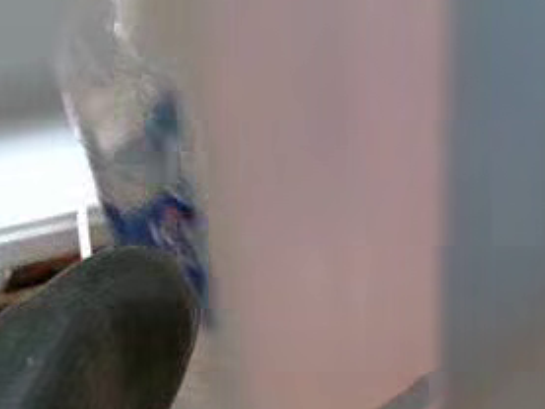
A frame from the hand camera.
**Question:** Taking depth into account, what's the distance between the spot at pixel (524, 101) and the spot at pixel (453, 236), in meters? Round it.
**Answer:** 0.02 meters

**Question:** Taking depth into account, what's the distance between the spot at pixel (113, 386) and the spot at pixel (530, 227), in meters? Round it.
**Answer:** 0.07 meters

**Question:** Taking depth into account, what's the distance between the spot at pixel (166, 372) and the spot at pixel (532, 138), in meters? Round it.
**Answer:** 0.06 meters

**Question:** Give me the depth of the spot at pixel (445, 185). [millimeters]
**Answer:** 110 millimeters

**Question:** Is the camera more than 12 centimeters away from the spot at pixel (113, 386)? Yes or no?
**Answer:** no

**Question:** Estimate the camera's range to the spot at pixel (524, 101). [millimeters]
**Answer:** 106 millimeters

